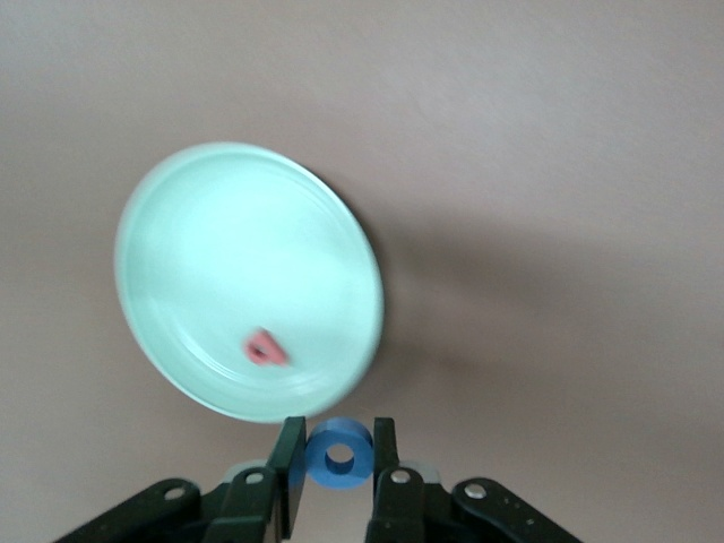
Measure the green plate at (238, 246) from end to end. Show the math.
True size ≈ 19.9 cm
Opposite edges: (145, 180), (352, 387)
Size in pixels = sqrt((352 - 145)^2 + (387 - 180)^2) = 293 px
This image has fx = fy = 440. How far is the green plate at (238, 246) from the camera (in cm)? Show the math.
Distance from the camera = focal length * true size / size in pixels = 440 * 19.9 / 293 = 29.9 cm
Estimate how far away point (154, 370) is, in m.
0.367
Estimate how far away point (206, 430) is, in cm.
37.0
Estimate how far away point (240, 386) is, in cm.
33.4
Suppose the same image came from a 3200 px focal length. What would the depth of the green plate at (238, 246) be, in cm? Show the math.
Distance from the camera = focal length * true size / size in pixels = 3200 * 19.9 / 293 = 217.3 cm
